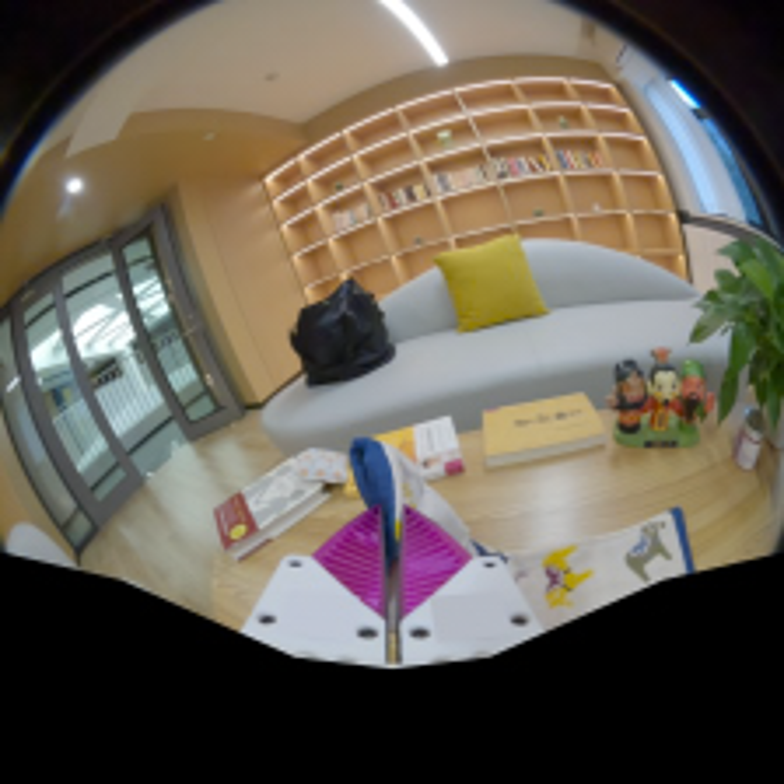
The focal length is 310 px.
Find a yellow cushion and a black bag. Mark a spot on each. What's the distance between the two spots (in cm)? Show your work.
Yellow cushion: at (488, 285), depth ≈ 118.2 cm
Black bag: at (344, 337), depth ≈ 109.4 cm
Gap across the image ≈ 62.3 cm
Depth gap = 118.2 - 109.4 = 8.8 cm
Total distance = √(gap across the image² + depth gap²) = √(62.3² + 8.8²) = 62.9 cm
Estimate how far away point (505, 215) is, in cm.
221.0
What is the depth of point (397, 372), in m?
1.088
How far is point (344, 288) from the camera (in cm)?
117.1
